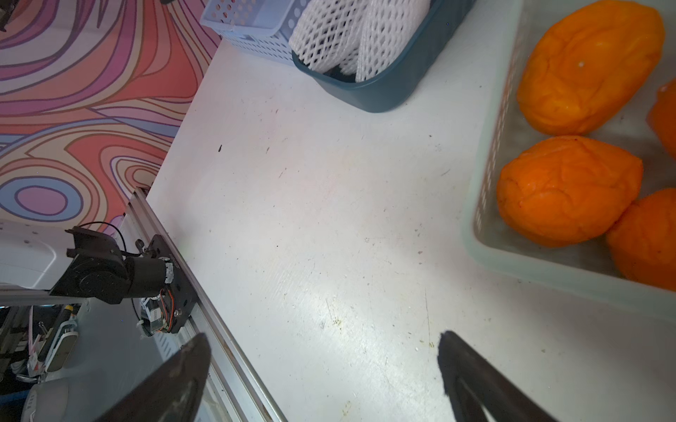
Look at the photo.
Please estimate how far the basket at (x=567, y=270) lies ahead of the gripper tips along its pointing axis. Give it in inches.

roughly 1.1 inches

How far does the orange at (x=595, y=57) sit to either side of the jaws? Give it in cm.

17.4 centimetres to the right

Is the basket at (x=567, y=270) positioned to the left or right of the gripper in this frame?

right

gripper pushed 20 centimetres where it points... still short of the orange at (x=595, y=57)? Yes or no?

no

